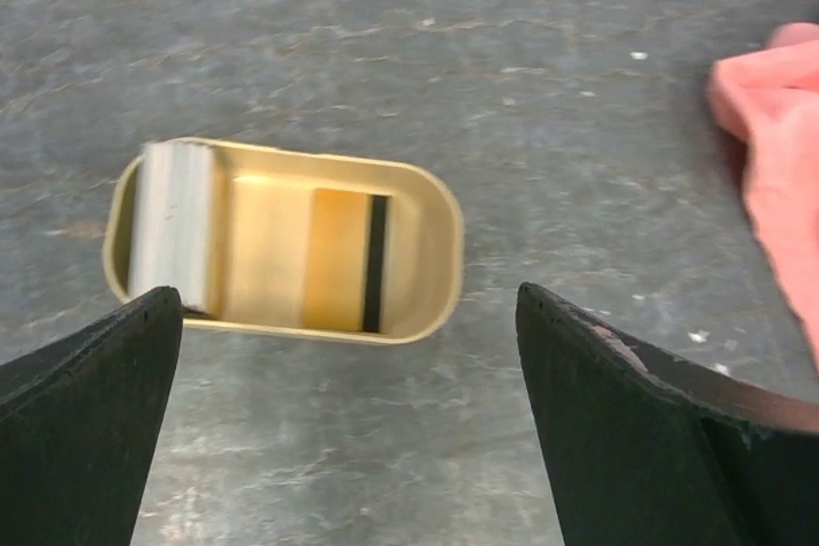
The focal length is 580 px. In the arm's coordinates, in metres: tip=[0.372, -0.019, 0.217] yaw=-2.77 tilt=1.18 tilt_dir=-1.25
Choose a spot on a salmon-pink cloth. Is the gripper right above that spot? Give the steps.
Salmon-pink cloth: at (812, 96)
Going straight down, the gripper lands at: (310, 356)
Gap right in the image ≈ 0.313 m
Gap up in the image ≈ 0.156 m
Image right, in the arm's axes = (cos(yaw), sin(yaw)) = (cos(-2.77), sin(-2.77)) = (-0.932, -0.363)
Image up, in the arm's axes = (-sin(yaw), cos(yaw)) = (0.363, -0.932)
Move = gap right × image right + gap up × image up = 0.313 × (-0.932, -0.363) + 0.156 × (0.363, -0.932) = (-0.235, -0.259) m
Goal = tip + move = (0.372, -0.019) + (-0.235, -0.259) = (0.137, -0.278) m
Length of the move = √((-0.235)² + (-0.259)²) = 0.350 m
Lined up (within 0.02 m)? 0.350 ≥ 0.02, so no
